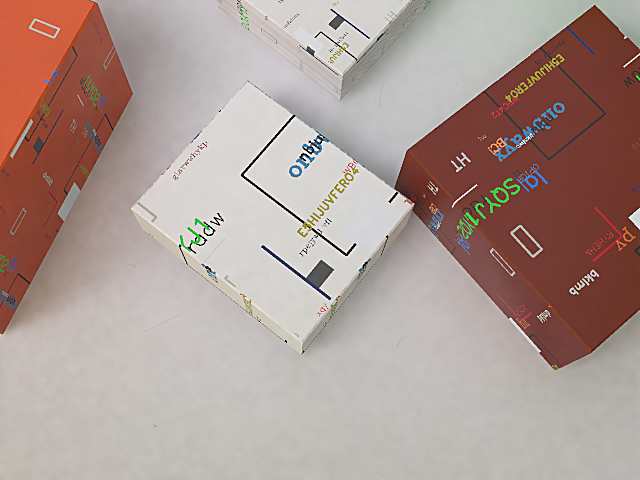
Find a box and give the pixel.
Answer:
(545, 188)

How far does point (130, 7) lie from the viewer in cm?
40.4

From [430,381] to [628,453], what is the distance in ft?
0.28

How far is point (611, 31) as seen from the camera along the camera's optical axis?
0.35m

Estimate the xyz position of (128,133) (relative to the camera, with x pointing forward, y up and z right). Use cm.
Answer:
(38.5, 4.7, -8.5)

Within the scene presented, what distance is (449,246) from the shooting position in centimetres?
36.9

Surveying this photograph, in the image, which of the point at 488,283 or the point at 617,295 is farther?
the point at 488,283

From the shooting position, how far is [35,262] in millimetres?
360

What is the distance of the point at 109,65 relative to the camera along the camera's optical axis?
1.155ft

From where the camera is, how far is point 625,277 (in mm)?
325

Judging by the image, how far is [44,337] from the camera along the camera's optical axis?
35.8 cm

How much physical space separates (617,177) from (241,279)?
15.2 centimetres

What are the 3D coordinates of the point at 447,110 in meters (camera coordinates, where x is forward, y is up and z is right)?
(0.394, 0.059, 0.058)

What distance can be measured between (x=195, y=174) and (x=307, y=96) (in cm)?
7.4

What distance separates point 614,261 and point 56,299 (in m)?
0.23

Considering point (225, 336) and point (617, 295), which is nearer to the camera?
point (617, 295)

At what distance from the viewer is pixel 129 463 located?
0.34 metres

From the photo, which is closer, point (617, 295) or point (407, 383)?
point (617, 295)
